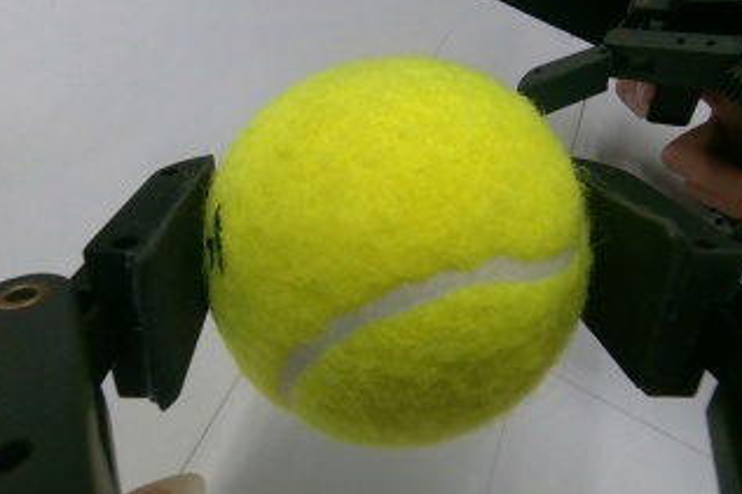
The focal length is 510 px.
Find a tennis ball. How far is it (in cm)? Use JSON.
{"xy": [399, 256], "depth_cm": 5.8}
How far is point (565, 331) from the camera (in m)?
0.070
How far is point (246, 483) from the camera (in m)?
0.154
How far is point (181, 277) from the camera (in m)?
0.082
